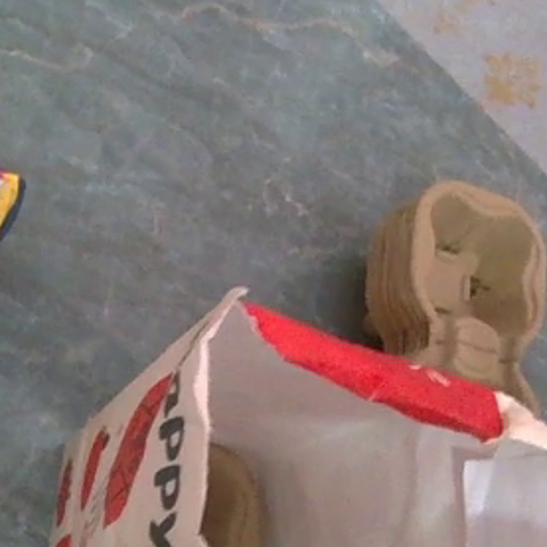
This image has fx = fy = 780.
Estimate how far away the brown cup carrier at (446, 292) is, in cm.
50.8
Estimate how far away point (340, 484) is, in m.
0.369
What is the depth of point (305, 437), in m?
0.383
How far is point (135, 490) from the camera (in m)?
0.223
